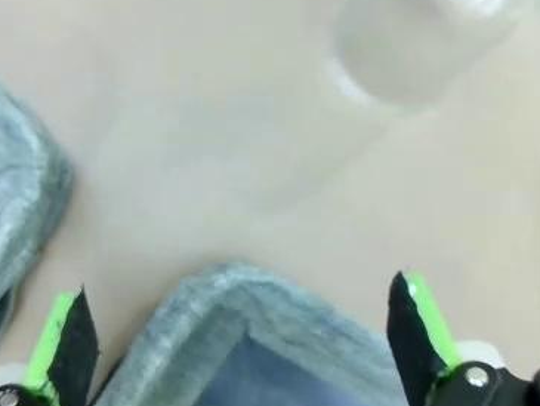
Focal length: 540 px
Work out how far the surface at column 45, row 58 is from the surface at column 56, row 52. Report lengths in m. ~0.007 m.
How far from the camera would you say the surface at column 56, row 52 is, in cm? ~27.3 cm.
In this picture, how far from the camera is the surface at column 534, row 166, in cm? ~34.5 cm.
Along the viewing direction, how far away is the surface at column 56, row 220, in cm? ~26.1 cm.
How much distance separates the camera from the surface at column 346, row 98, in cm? ~31.3 cm.
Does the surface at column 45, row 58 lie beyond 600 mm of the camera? No.
